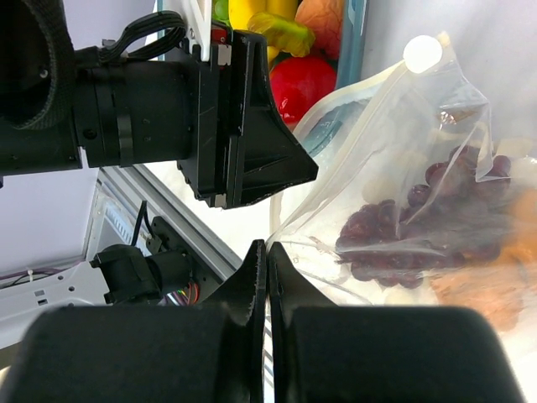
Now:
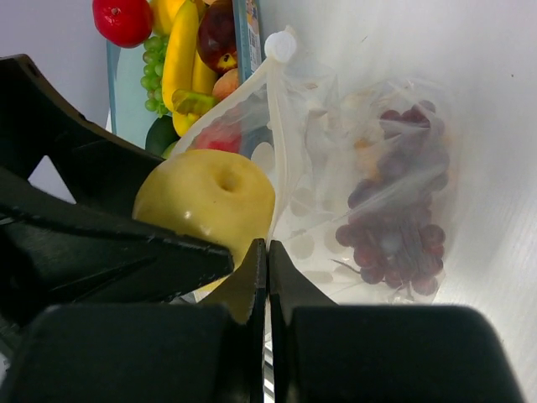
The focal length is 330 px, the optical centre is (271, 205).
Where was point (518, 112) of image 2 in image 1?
out of view
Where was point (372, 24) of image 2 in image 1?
out of view
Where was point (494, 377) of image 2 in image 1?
on the gripper
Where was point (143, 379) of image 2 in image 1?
on the gripper
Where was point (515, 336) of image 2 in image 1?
out of view
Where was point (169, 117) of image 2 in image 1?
hidden
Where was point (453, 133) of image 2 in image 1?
out of view
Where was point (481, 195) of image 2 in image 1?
out of view
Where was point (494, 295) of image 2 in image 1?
out of view
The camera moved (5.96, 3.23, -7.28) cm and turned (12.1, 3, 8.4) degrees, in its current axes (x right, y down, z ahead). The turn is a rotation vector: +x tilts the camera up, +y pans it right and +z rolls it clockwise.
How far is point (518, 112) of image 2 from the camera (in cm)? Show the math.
Same point in image 1: out of view, so can't triangulate
Depth by eye ≈ 28.6 cm
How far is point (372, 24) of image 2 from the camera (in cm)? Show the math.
Same point in image 1: out of view, so can't triangulate
Depth by eye ≈ 35.4 cm
